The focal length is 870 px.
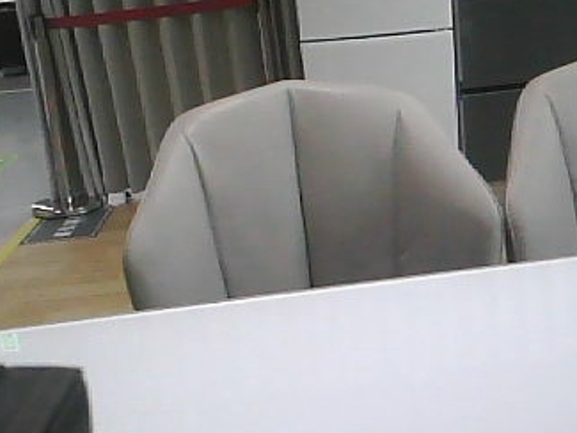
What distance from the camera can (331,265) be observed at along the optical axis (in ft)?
4.01

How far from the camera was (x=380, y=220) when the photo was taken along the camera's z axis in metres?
1.19

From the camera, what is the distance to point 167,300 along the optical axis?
1106 millimetres

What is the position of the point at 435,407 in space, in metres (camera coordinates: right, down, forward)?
(0.115, 0.150, 0.674)

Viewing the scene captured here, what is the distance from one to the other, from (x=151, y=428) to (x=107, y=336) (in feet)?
0.64

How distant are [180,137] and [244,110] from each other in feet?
0.31

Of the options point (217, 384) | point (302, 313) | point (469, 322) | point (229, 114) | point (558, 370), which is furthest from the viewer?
point (229, 114)

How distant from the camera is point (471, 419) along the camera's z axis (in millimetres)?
650

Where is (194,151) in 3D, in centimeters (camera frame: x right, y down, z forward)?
(-12.4, -8.6, 117.9)

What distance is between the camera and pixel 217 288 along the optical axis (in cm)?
117.3

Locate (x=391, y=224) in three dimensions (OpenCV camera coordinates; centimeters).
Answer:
(14.1, 1.1, 118.9)

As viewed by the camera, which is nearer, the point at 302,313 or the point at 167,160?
the point at 302,313

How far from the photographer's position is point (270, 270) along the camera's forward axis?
120.8 centimetres

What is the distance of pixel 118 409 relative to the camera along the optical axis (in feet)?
2.42

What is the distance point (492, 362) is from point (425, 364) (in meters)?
0.06

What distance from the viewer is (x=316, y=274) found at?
123.1cm

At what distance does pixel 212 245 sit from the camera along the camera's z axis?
1.17 metres

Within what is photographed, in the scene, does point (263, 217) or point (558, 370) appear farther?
point (263, 217)

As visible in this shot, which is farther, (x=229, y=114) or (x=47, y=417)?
(x=229, y=114)

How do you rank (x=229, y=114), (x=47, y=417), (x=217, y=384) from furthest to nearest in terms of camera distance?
(x=229, y=114)
(x=217, y=384)
(x=47, y=417)

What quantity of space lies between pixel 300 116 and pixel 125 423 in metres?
0.61

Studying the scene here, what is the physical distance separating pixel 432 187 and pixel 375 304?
319mm

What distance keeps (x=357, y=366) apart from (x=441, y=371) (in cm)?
7.4
